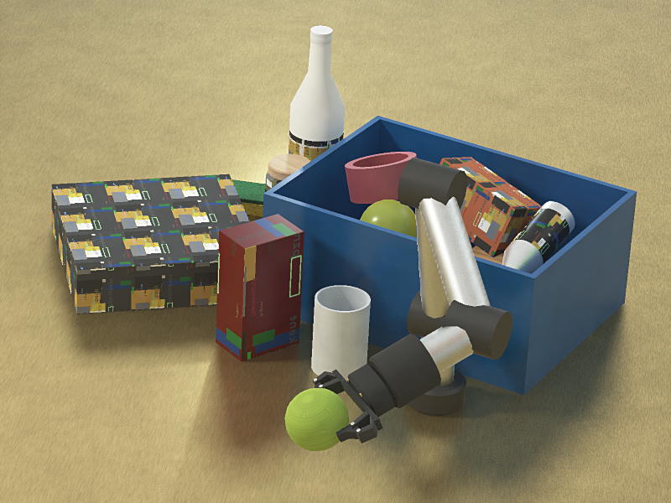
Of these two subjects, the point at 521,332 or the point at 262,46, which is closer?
the point at 521,332

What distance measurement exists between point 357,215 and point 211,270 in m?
0.286

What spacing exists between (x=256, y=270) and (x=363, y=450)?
0.945 feet

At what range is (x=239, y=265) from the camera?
3.514 metres

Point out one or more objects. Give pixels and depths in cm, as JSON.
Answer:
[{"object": "bottle", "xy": [539, 238], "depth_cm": 358.4}]

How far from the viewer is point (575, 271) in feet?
11.706

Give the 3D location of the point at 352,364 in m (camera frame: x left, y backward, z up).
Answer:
(-0.022, -3.533, -0.144)

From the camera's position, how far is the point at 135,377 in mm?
3523

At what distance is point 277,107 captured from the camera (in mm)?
4266

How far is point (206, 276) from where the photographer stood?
367.9 cm

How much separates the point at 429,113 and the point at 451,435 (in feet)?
3.110

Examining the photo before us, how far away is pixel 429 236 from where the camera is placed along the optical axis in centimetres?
328.1

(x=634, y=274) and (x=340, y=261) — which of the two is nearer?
(x=340, y=261)

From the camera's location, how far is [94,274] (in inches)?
143.28

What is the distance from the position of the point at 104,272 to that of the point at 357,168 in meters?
0.364

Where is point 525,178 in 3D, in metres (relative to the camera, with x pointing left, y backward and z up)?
(-0.259, -3.757, 0.099)

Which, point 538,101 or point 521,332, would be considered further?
point 538,101

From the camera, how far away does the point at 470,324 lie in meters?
3.212
